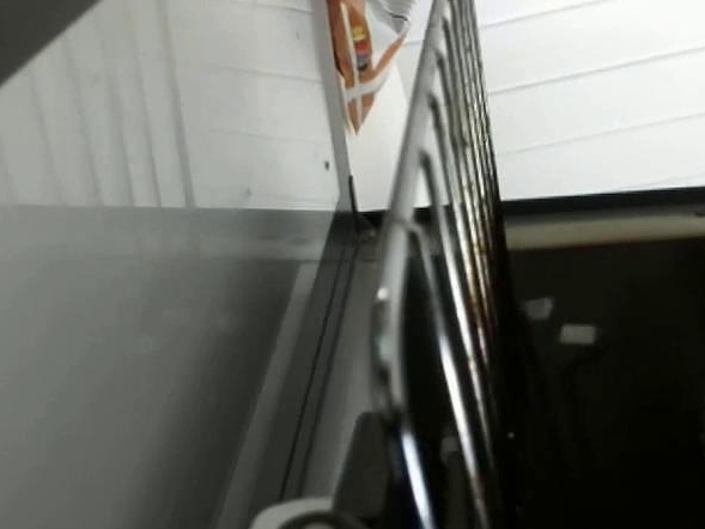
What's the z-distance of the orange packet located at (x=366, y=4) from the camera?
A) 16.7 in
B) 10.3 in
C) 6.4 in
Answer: A
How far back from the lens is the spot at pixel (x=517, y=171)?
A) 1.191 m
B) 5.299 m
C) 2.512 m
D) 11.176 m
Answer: A
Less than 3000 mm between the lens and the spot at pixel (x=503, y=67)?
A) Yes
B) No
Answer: A
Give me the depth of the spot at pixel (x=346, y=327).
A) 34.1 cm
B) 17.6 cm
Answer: A
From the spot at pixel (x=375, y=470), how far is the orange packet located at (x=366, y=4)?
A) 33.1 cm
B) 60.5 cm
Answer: A
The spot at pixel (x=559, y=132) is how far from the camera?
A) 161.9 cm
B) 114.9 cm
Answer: B
